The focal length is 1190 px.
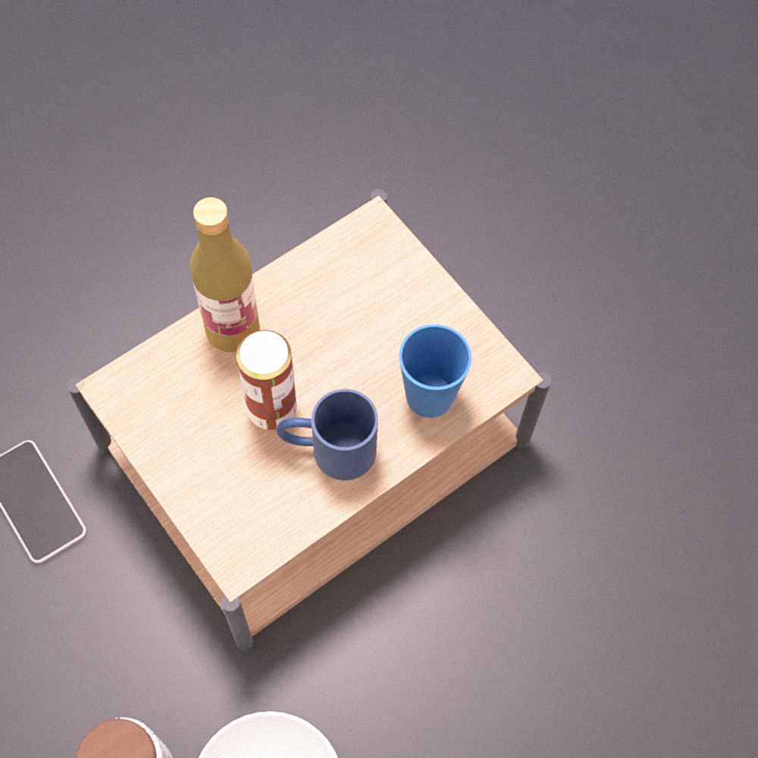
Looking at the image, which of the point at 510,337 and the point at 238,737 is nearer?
the point at 238,737

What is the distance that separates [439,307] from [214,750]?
53.3 centimetres

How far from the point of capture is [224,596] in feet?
3.864

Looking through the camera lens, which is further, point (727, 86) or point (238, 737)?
point (727, 86)

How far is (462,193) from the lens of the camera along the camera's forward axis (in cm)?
159.7

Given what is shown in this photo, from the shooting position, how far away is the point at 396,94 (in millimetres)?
1666

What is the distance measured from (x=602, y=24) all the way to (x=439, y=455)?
2.641 ft

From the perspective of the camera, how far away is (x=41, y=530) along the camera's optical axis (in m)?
1.376

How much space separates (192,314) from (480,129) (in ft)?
1.812

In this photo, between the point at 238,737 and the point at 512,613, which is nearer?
the point at 238,737

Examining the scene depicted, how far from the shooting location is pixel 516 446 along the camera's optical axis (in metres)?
1.443

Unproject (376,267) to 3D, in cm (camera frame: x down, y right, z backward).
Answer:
(-12.5, -0.3, -134.2)

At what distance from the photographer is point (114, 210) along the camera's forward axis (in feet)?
5.164

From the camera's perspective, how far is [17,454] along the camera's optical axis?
1416mm

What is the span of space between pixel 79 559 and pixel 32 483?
0.361ft

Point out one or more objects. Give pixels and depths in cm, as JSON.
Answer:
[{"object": "cup", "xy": [433, 367], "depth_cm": 126.8}, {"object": "bottle", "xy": [222, 279], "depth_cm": 115.9}]

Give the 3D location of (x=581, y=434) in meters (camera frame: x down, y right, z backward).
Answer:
(0.068, 0.246, -1.451)

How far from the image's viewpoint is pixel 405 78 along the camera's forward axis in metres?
1.678
